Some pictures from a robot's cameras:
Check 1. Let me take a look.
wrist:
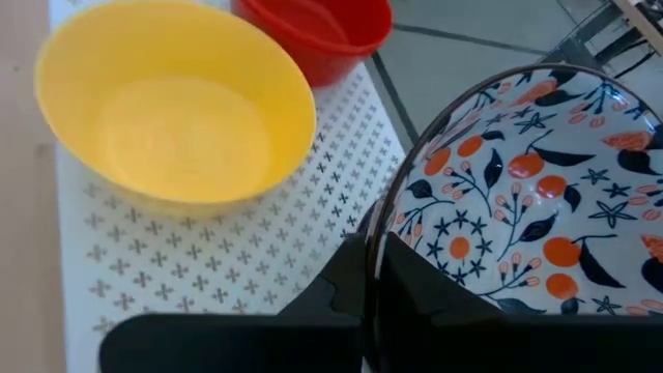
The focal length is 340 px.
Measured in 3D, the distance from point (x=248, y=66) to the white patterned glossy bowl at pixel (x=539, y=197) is 17.2 cm.
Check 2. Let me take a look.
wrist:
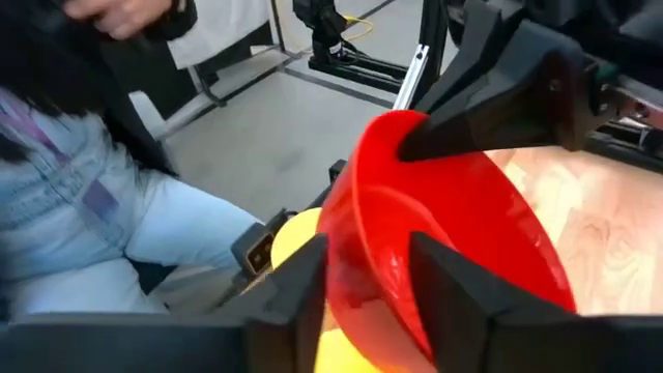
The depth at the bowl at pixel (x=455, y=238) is 18.3 cm.
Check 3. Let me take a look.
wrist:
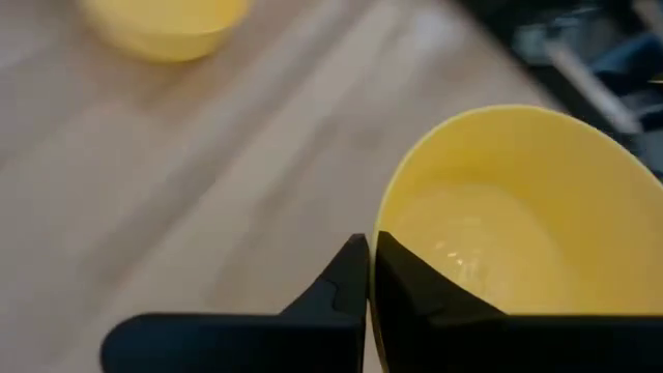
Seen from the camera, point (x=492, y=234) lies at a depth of 14.5 cm.
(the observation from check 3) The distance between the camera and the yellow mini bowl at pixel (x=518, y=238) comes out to 14.6 cm.
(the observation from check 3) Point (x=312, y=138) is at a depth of 28.7 cm.
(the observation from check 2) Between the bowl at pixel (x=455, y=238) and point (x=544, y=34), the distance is 10.4 cm.
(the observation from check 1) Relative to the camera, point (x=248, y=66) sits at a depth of 20.2 cm.
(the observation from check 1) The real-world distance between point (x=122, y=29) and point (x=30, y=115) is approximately 20.5 cm.
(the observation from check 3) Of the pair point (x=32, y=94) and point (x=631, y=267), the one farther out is point (x=32, y=94).
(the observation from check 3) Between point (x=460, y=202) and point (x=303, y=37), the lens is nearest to point (x=460, y=202).
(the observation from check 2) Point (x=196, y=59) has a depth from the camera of 209.9 cm.
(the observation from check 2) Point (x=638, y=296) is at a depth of 35.4 cm.
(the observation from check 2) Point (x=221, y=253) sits 83.0 cm from the camera.
